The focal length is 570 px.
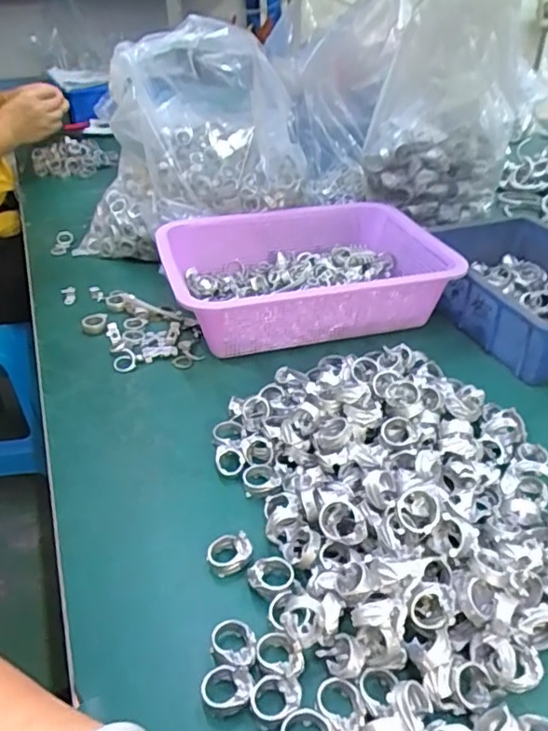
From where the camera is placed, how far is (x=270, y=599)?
1.164 feet

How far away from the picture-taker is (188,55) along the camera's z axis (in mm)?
683

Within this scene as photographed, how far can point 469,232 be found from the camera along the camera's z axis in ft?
2.360

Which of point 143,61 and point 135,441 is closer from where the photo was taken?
point 135,441

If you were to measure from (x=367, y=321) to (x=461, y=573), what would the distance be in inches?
12.11

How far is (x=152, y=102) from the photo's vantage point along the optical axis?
801mm

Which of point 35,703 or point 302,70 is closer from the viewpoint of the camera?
point 35,703

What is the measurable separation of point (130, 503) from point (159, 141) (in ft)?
1.752

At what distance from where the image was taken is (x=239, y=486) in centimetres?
44.2

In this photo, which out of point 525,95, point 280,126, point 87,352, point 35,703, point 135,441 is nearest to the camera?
point 35,703

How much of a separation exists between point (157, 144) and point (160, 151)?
17 mm

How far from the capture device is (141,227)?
2.443ft

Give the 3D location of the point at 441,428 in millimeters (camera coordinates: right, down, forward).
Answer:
(130, 49, 444)

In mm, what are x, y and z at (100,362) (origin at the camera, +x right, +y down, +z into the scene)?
(-177, -3, 582)

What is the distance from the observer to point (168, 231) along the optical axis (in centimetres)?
67.3

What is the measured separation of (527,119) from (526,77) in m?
0.084

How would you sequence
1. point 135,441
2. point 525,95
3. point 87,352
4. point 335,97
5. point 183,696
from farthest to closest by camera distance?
point 525,95 → point 335,97 → point 87,352 → point 135,441 → point 183,696

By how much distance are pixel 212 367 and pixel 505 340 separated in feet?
0.968

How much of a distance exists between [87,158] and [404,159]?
65.8 centimetres

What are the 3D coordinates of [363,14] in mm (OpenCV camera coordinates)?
(127, -497, 811)

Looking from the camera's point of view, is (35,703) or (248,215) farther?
(248,215)

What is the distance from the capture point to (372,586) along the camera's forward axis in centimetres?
32.8

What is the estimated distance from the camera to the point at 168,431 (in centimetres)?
49.8
